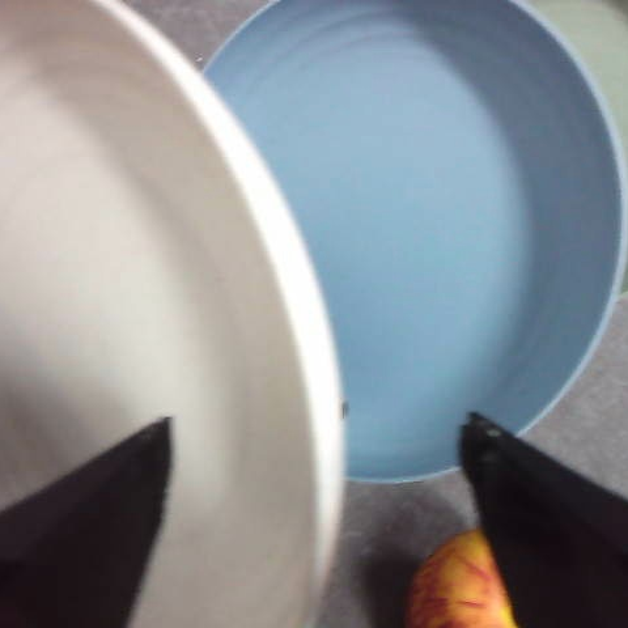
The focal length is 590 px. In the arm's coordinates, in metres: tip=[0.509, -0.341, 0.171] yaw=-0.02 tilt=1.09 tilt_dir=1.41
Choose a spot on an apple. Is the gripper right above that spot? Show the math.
Apple: pixel (458, 592)
Spot straight below the gripper: (318, 434)
Gap right in the image ≈ 0.074 m
Gap up in the image ≈ -0.004 m
Image right, in the arm's axes = (cos(yaw), sin(yaw)) = (cos(-0.02), sin(-0.02)) = (1.000, -0.020)
Image up, in the arm's axes = (-sin(yaw), cos(yaw)) = (0.020, 1.000)
Move = gap right × image right + gap up × image up = 0.074 × (1.000, -0.020) + (-0.004) × (0.020, 1.000) = (0.074, -0.005) m
New position = tip + move = (0.509, -0.341) + (0.074, -0.005) = (0.583, -0.346) m
Length of the move = √(0.074² + (-0.005)²) = 0.074 m
Lined up (within 0.02 m)? 0.074 ≥ 0.02, so no
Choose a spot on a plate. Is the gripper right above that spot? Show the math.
Plate: pixel (432, 134)
Spot straight below the gripper: (318, 434)
Gap right in the image ≈ 0.047 m
Gap up in the image ≈ 0.141 m
Image right, in the arm's axes = (cos(yaw), sin(yaw)) = (cos(-0.02), sin(-0.02)) = (1.000, -0.020)
Image up, in the arm's axes = (-sin(yaw), cos(yaw)) = (0.020, 1.000)
Move = gap right × image right + gap up × image up = 0.047 × (1.000, -0.020) + 0.141 × (0.020, 1.000) = (0.050, 0.140) m
New position = tip + move = (0.509, -0.341) + (0.050, 0.140) = (0.559, -0.201) m
Length of the move = √(0.050² + 0.140²) = 0.149 m
Lined up (within 0.02 m)? 0.149 ≥ 0.02, so no
